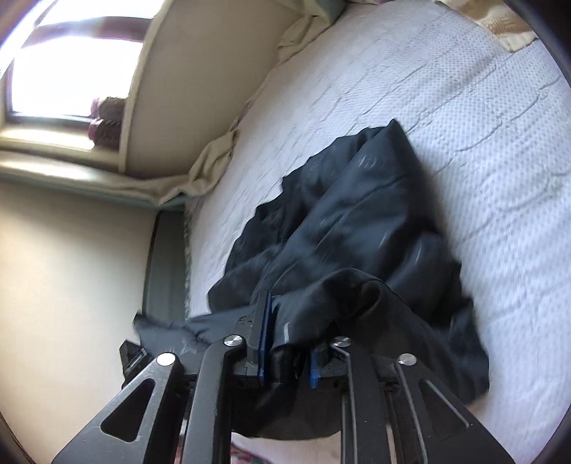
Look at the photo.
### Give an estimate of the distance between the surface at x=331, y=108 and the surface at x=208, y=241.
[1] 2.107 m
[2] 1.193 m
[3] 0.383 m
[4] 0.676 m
4

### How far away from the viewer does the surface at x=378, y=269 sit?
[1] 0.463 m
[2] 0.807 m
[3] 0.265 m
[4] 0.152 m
4

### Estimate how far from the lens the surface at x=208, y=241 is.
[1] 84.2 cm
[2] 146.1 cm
1

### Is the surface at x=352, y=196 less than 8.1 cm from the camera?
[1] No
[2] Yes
1

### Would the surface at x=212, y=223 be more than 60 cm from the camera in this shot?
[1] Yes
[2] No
1

